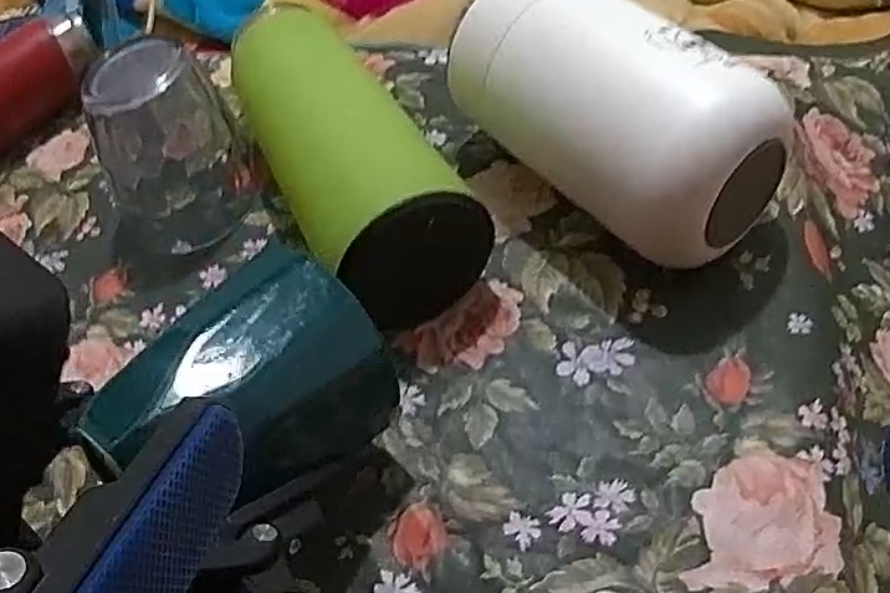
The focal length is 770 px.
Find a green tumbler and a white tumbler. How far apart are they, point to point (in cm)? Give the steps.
Green tumbler: pixel (382, 209), depth ≈ 25.9 cm
White tumbler: pixel (630, 114), depth ≈ 27.2 cm
Gap across the image ≈ 9.2 cm
Depth gap = 27.2 − 25.9 = 1.3 cm
Distance = √(gap across the image² + depth gap²) = √(9.2² + 1.3²) = 9.3 cm
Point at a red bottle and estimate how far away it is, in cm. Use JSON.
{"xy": [22, 81], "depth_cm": 37.8}
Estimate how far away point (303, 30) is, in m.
0.346
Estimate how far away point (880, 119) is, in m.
0.424
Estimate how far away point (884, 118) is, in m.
0.425
